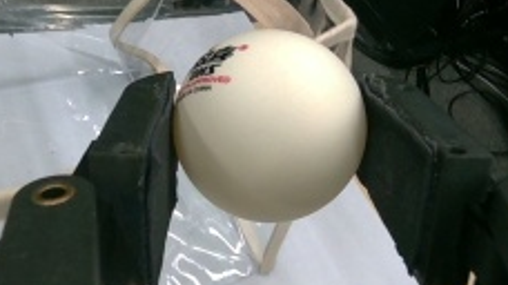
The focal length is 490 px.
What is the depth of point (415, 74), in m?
1.651
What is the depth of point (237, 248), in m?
0.358
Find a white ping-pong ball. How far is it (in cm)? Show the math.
Pixel: (270, 121)
Opposite edges: (174, 125), (366, 125)
Apparent span = 366 - 174 = 192 px
Actual span ~ 3.6 cm
Distance = focal length * actual span / apparent span = 490 * 3.6 / 192 = 9.2 cm
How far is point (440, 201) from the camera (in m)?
0.073
